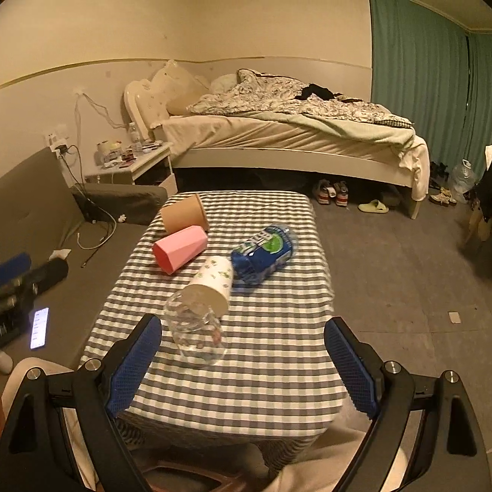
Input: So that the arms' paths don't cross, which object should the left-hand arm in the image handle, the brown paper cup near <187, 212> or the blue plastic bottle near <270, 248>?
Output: The brown paper cup.
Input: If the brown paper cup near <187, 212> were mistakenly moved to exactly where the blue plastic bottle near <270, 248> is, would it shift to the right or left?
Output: Right.
